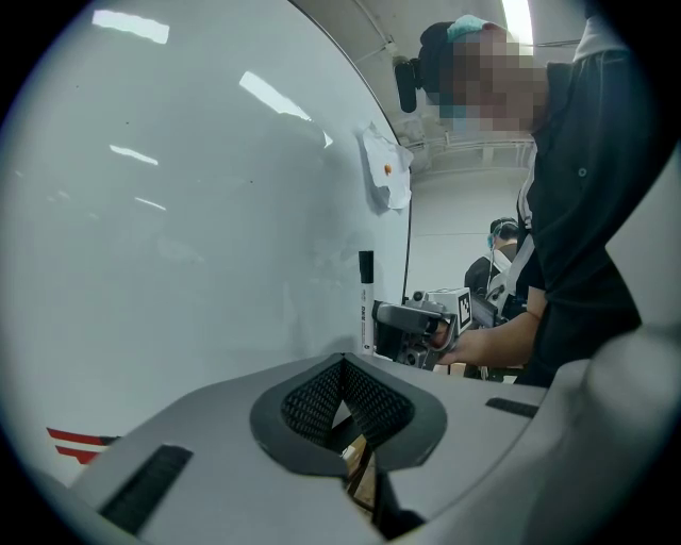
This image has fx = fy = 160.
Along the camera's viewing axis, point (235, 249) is 12.9 centimetres out.
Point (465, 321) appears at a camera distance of 21.4 centimetres.
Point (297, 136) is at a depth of 16.8 centimetres.
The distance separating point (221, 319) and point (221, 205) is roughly 10.0 centimetres.
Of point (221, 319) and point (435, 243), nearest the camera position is point (221, 319).
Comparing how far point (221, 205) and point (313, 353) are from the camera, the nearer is point (221, 205).
